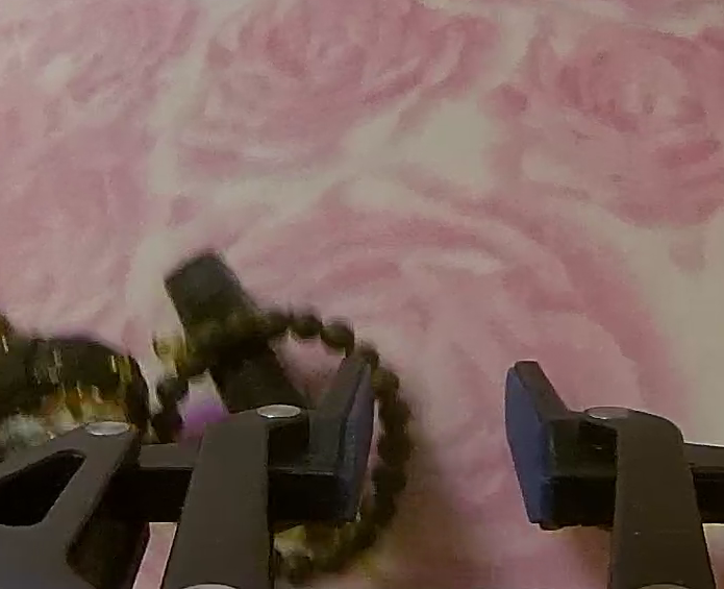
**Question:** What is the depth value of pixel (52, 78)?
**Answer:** about 35.4 cm

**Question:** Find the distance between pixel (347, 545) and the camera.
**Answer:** about 16.5 cm

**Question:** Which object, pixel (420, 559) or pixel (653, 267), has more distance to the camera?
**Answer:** pixel (653, 267)

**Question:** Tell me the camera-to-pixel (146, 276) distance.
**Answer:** about 24.2 cm

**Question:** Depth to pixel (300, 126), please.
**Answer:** about 27.4 cm

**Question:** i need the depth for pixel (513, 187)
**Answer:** about 22.7 cm

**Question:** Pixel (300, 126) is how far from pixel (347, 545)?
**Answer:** about 16.0 cm

